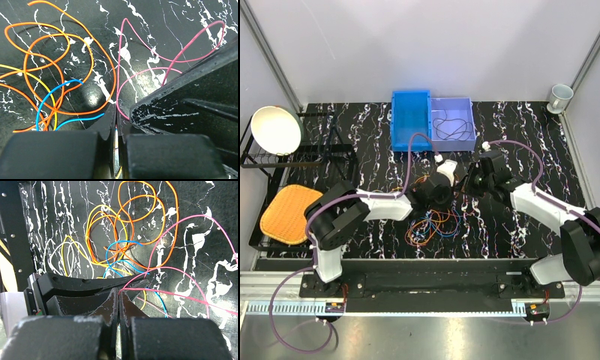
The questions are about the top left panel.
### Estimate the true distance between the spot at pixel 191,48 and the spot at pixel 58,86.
About 194mm

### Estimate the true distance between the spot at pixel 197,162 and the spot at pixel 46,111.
About 160mm

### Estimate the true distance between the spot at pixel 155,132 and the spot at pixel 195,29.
About 205mm

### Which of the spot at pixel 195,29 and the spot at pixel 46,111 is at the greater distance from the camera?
The spot at pixel 195,29

